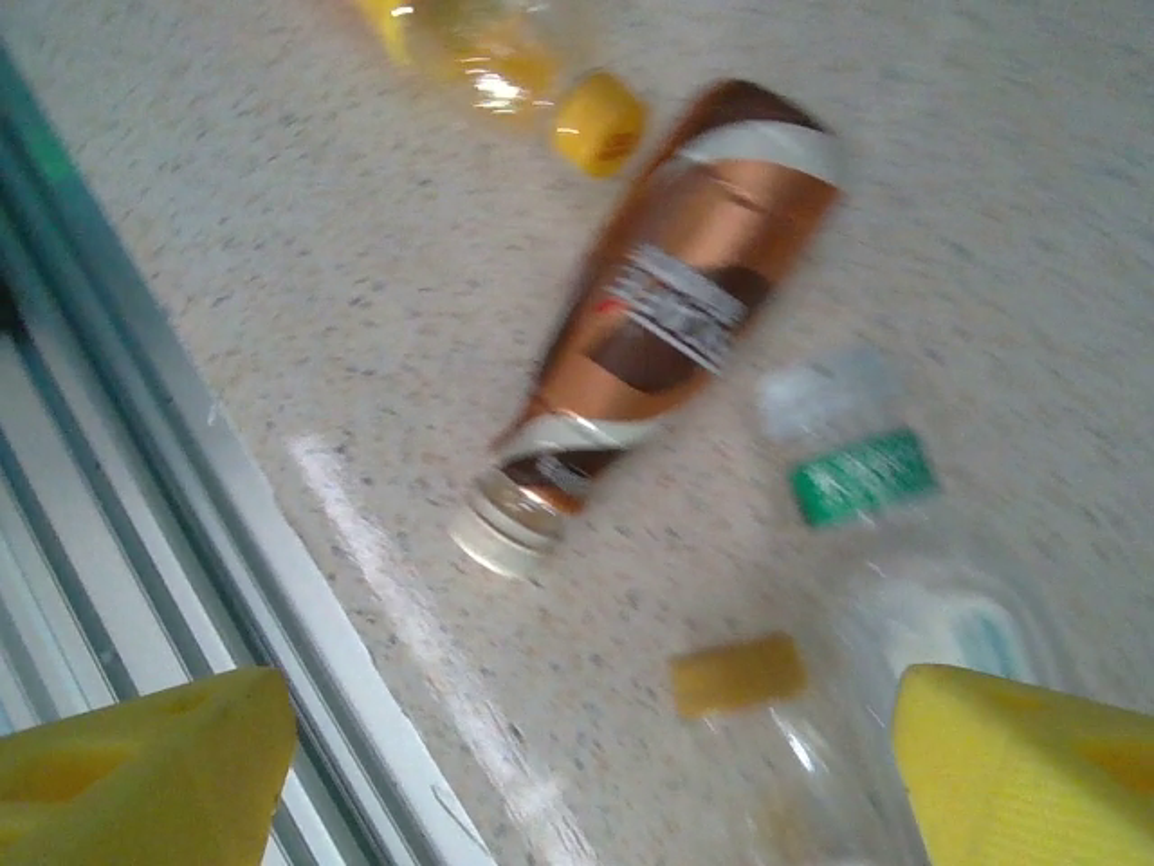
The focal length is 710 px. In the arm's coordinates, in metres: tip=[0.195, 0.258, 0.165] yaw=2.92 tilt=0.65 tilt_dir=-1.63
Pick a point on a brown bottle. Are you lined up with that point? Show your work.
Brown bottle: at (677, 307)
Going straight down, the gripper lands at: (643, 619)
Error right in the picture ≈ 0.014 m
Error up in the picture ≈ 0.089 m
Picture right, in the arm's axes = (cos(yaw), sin(yaw)) = (cos(2.92), sin(2.92)) = (-0.976, 0.220)
Picture up, in the arm's axes = (-sin(yaw), cos(yaw)) = (-0.220, -0.976)
Move = error right × picture right + error up × picture up = 0.014 × (-0.976, 0.220) + 0.089 × (-0.220, -0.976) = (-0.033, -0.084) m
Target = tip + move = (0.195, 0.258) + (-0.033, -0.084) = (0.162, 0.174) m
Length of the move = √((-0.033)² + (-0.084)²) = 0.090 m
Lined up (within 0.02 m)? 0.090 ≥ 0.02, so no
